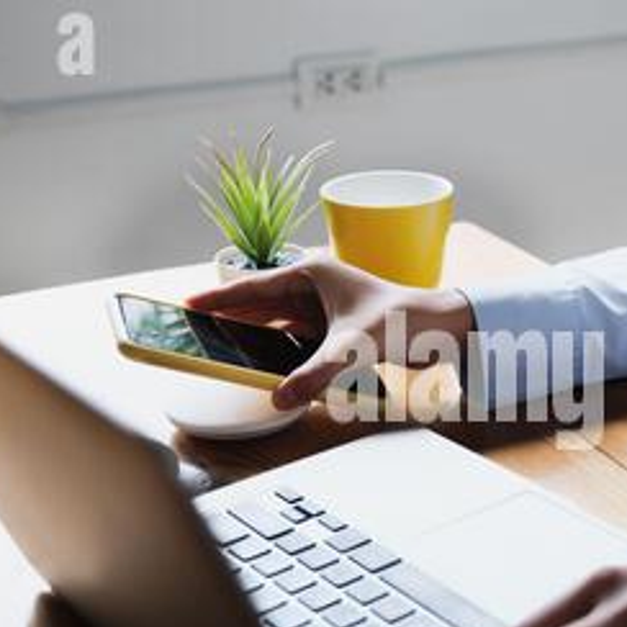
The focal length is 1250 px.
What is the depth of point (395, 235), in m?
1.018
